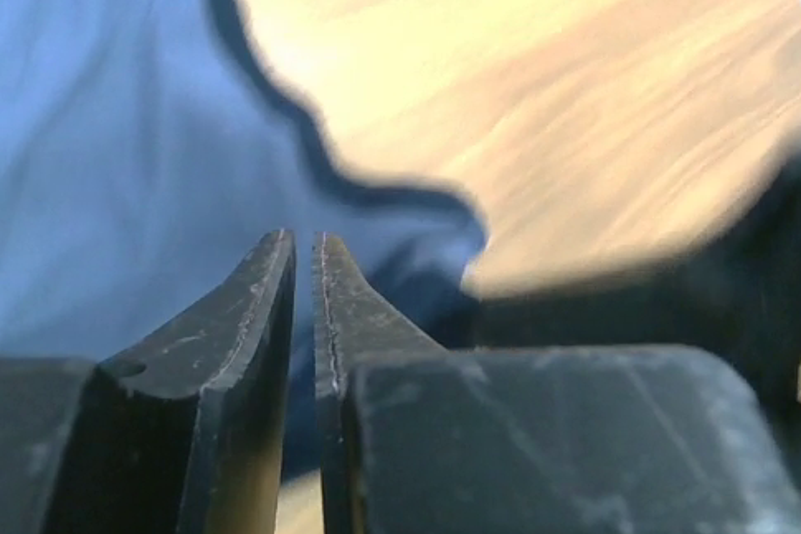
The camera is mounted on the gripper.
fingertips → the blue cloth at 47,139:
4 inches
